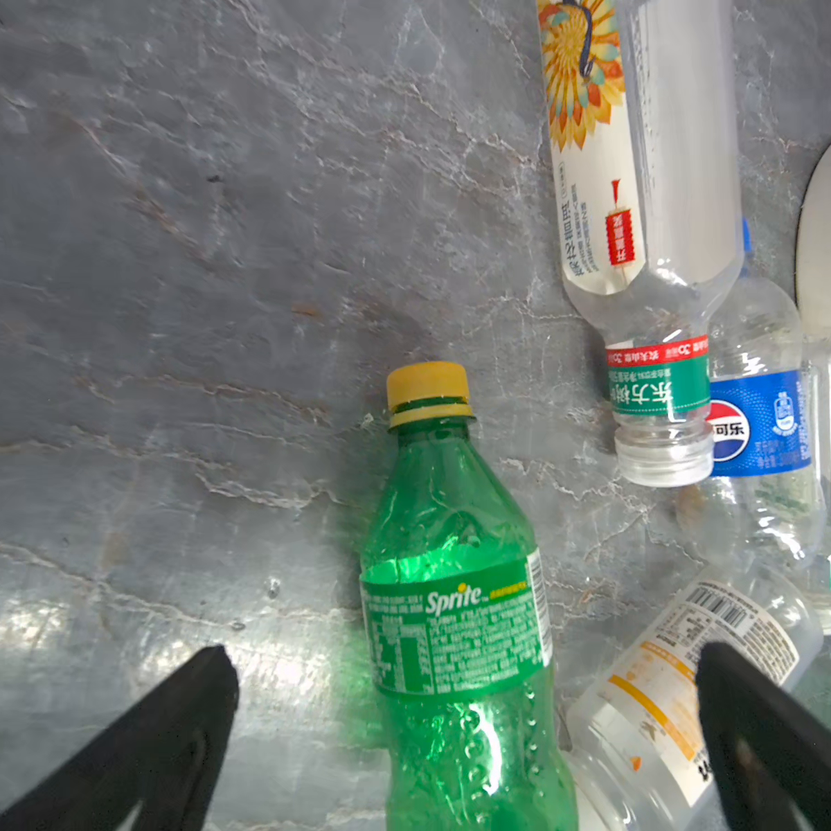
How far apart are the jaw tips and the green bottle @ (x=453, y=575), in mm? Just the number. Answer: 44
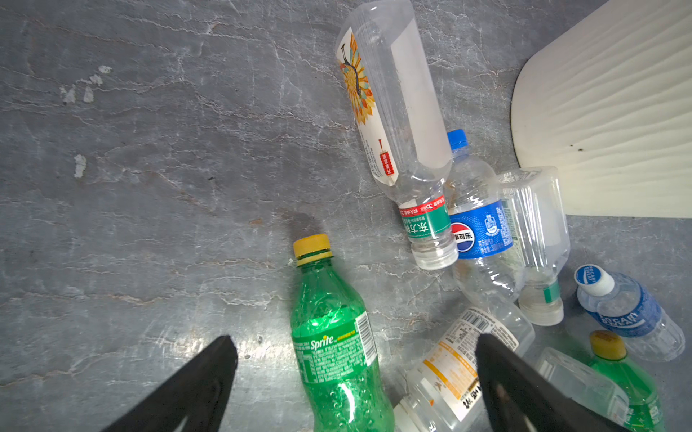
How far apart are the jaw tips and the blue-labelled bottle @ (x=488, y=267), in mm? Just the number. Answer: 178
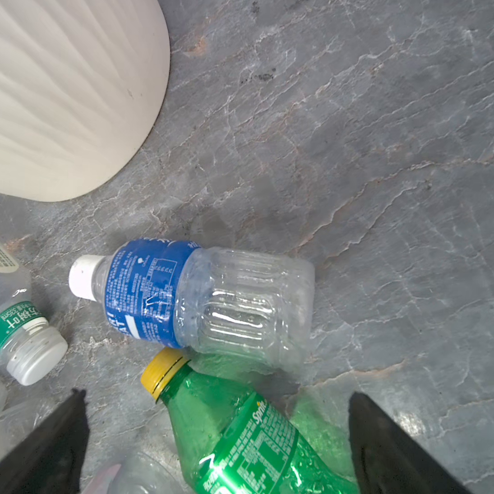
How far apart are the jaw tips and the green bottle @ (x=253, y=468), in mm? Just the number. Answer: 86
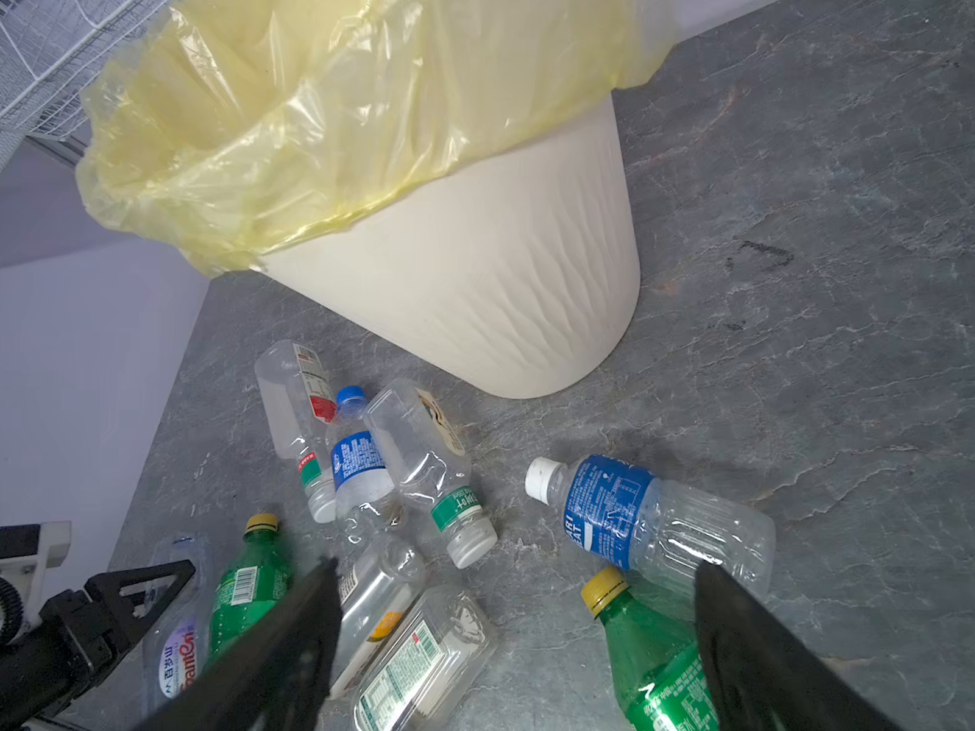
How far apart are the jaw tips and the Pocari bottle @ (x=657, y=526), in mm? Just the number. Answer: 189
